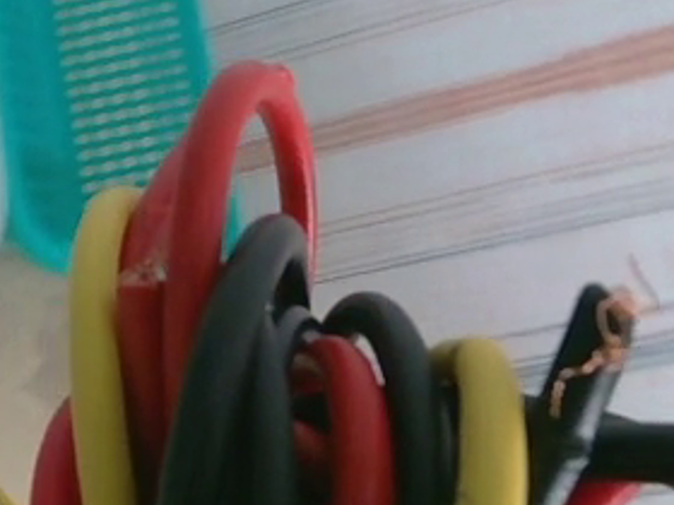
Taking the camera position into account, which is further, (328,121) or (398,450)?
(328,121)

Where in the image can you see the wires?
(275, 465)

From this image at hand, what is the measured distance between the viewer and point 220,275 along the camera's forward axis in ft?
0.233

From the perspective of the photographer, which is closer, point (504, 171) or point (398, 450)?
point (398, 450)

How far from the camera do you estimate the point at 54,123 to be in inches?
23.07

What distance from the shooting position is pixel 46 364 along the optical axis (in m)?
0.532

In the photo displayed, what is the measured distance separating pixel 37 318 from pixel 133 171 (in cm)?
11.4

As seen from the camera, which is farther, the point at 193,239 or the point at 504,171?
the point at 504,171

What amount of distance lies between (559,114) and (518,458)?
0.726 metres

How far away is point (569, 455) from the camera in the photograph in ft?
0.228

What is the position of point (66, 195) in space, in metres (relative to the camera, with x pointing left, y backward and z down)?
(0.171, -0.581, -0.036)

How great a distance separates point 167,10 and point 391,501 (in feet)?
1.872

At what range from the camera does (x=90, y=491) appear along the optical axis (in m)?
0.065

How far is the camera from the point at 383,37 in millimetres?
790

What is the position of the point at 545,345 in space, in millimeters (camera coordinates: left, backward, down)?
(-163, -760, 73)

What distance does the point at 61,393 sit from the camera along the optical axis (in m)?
0.541

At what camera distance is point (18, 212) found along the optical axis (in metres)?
0.344

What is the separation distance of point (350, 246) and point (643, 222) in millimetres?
232
